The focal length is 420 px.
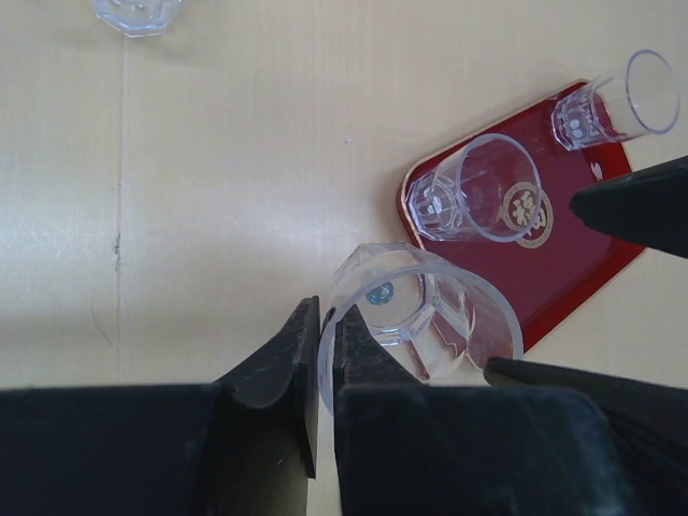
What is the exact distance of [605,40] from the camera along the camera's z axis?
406 mm

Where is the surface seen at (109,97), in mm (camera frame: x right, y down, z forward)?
(-131, -92, 229)

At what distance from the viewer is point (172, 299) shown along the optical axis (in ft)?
0.78

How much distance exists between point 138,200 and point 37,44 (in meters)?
0.09

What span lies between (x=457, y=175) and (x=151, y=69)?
0.614 ft

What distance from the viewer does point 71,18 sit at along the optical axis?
0.22m

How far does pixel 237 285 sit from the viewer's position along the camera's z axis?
0.25 meters

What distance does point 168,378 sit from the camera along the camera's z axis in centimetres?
23.5

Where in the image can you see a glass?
(414, 323)

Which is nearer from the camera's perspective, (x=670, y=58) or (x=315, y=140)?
(x=315, y=140)

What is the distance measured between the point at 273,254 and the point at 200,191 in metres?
0.06

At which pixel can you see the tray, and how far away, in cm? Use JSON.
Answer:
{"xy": [575, 269], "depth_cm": 36.8}

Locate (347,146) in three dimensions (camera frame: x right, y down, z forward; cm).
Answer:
(0.0, -8.0, 28.7)

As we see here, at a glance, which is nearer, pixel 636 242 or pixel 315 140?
pixel 636 242

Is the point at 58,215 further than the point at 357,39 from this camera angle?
No

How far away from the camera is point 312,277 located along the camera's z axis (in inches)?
10.72

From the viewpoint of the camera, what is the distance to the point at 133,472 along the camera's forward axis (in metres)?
0.03

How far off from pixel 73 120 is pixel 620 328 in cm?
46.0

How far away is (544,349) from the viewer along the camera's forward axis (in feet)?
1.15
